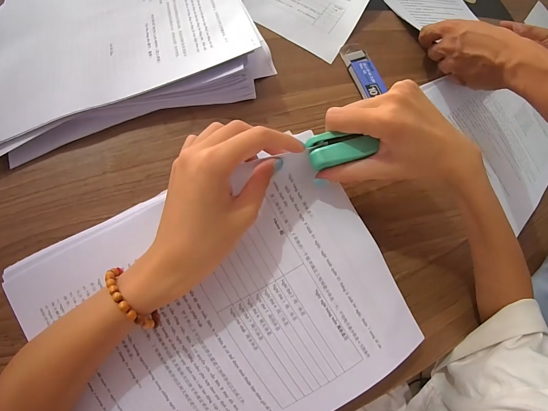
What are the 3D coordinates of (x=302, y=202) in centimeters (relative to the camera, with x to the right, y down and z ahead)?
(2.2, -0.2, 25.4)

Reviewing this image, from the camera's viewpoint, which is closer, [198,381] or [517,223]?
[198,381]

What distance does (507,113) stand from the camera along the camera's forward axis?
1.205 feet

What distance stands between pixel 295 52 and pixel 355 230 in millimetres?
204

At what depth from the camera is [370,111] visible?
0.202 m

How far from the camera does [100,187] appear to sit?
25.1 cm

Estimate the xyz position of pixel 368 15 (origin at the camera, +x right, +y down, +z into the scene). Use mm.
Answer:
(124, -253, 363)

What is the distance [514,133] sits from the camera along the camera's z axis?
0.362 meters

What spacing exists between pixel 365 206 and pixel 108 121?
0.256 metres

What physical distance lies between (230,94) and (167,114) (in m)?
0.062

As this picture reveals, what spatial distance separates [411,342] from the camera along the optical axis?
243 mm

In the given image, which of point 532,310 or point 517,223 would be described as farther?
point 517,223

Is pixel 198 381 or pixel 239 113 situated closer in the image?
pixel 198 381

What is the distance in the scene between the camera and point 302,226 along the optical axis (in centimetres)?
25.0

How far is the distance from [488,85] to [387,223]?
0.593ft

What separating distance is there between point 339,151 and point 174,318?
0.171 m

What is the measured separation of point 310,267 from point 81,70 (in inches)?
10.76

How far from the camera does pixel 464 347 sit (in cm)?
27.2

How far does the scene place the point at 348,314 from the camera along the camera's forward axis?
0.789ft

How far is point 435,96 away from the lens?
33.8 cm

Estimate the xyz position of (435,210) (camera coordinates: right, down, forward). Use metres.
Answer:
(0.170, 0.008, 0.311)
